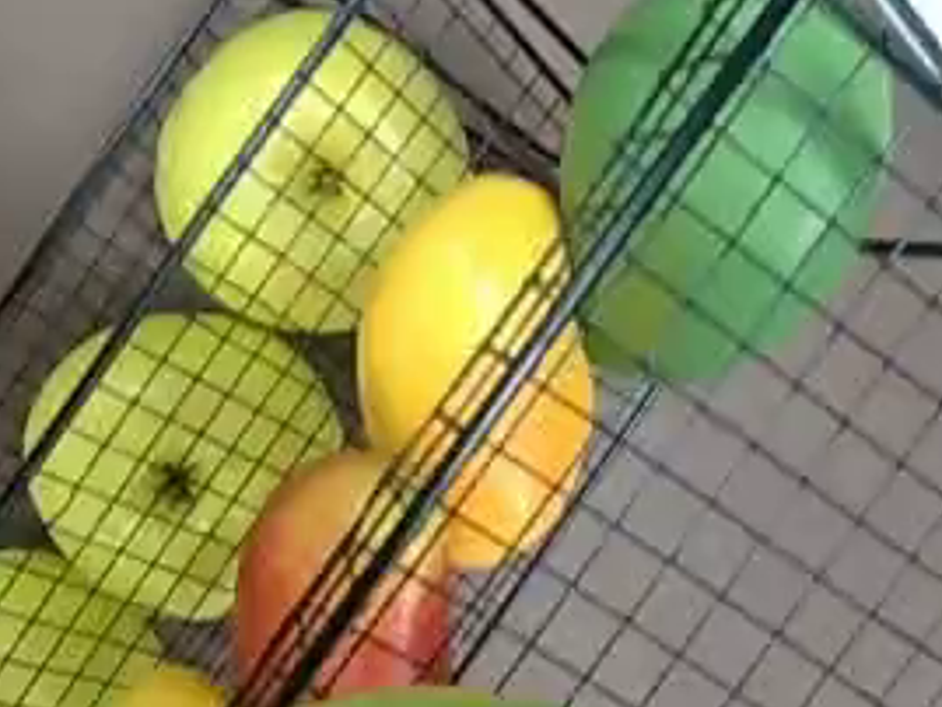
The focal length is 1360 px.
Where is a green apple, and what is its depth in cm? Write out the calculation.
Pixel: (365, 141)
Edges: (207, 288), (390, 40)
Size in pixels = √((390 − 207)² + (288 − 40)²) = 308 px
True size ≈ 10.5 cm
Distance from the camera = focal length × true size / size in pixels = 1360 × 10.5 / 308 = 46.4 cm
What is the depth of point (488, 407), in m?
0.17
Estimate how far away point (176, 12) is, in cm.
52.4
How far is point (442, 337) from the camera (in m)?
0.35
